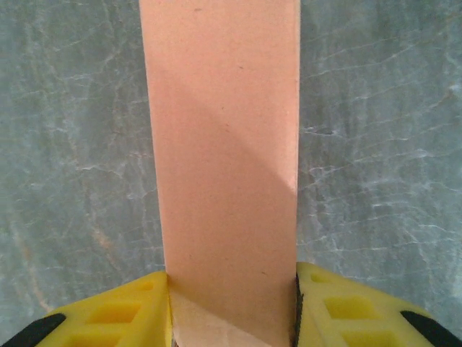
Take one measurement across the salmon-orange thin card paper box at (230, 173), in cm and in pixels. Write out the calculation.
Actual size: about 3.8 cm
Endpoints: (157, 173), (296, 173)
Apparent size = 296 - 157 = 139 px
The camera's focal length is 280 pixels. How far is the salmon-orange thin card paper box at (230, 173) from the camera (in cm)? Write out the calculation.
Distance from the camera = focal length * actual size / apparent size = 280 * 3.8 / 139 = 7.7 cm
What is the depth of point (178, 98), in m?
0.07
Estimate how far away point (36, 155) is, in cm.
24.4
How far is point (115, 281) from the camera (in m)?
0.24
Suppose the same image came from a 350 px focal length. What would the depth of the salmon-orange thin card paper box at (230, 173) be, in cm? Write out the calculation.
Distance from the camera = focal length * actual size / apparent size = 350 * 3.8 / 139 = 9.6 cm
